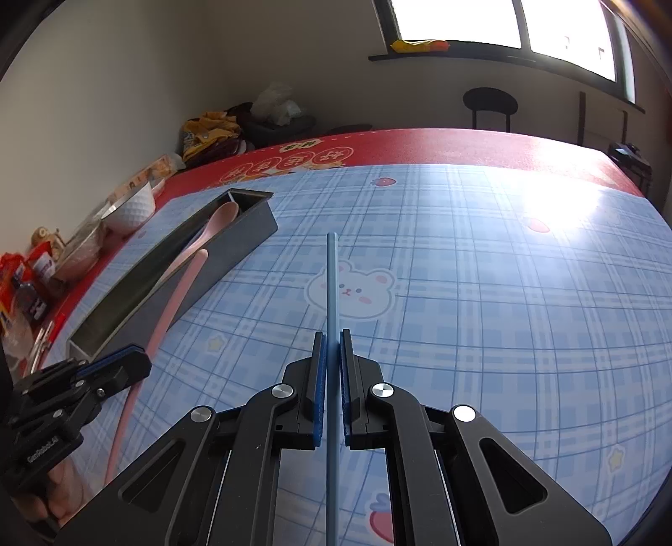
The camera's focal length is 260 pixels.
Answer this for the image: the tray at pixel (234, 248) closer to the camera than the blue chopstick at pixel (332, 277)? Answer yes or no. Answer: no
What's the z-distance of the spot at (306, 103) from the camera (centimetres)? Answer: 106.8 centimetres
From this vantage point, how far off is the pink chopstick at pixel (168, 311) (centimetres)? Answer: 13.9 centimetres
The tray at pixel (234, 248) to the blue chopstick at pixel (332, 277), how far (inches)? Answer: 5.3 inches
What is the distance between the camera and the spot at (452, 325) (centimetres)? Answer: 14.5 centimetres
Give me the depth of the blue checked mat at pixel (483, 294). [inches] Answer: 6.1 inches
